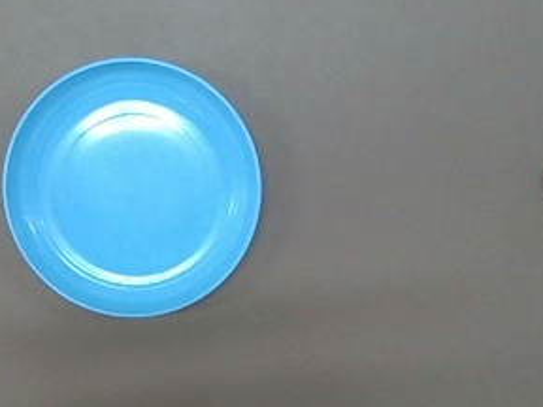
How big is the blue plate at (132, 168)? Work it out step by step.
Real size ≈ 19.7 cm
Edge pixels: (4, 187), (261, 187)
Apparent size = 261 - 4 = 257 px
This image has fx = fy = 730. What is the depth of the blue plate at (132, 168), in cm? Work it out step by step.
Depth = focal length × real size / apparent size = 730 × 19.7 / 257 = 56.0 cm
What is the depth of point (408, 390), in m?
0.602
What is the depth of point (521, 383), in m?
0.598
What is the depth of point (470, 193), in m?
0.573
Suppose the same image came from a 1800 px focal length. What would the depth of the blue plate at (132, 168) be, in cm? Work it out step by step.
Depth = focal length × real size / apparent size = 1800 × 19.7 / 257 = 138.0 cm
